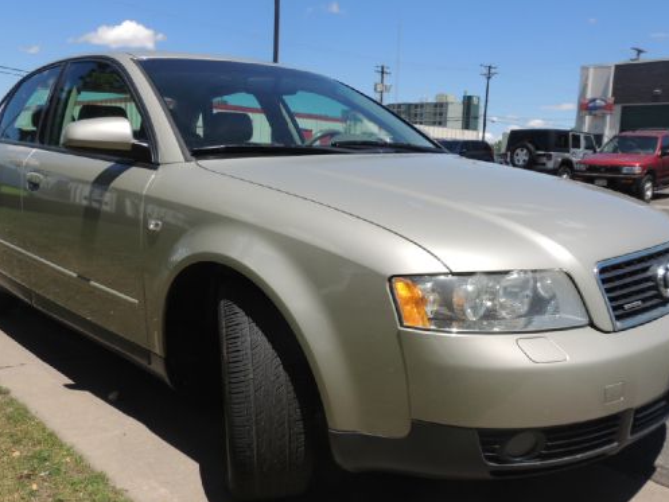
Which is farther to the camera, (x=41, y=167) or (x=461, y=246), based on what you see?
(x=41, y=167)

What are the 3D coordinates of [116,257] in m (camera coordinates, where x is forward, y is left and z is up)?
(2.85, 0.89, -0.03)

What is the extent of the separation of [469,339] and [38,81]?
336 cm

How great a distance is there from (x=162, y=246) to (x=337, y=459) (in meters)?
1.03

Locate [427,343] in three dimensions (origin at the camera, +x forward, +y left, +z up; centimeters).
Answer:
(187, -25, -25)

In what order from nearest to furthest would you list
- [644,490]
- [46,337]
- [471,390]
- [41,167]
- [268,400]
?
1. [471,390]
2. [268,400]
3. [644,490]
4. [41,167]
5. [46,337]

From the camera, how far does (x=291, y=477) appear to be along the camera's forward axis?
2306 mm

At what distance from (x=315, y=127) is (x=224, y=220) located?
117 centimetres

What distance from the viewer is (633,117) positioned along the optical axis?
39450mm

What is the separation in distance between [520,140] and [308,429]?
865 inches

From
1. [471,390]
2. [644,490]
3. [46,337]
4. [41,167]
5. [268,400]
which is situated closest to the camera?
[471,390]

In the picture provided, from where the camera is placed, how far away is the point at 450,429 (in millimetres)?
1914

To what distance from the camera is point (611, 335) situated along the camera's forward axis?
1987 mm

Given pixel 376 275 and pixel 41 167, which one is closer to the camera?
pixel 376 275

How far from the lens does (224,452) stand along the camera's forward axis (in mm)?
2912

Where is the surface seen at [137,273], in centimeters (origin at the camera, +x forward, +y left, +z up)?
(272, 77, -9)

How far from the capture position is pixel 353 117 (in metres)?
3.54

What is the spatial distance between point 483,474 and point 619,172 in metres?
15.6

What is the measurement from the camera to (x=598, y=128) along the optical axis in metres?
40.4

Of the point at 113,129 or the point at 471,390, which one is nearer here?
the point at 471,390

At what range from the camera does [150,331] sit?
273 cm

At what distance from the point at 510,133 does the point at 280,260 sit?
22271mm

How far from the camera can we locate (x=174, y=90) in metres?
3.02
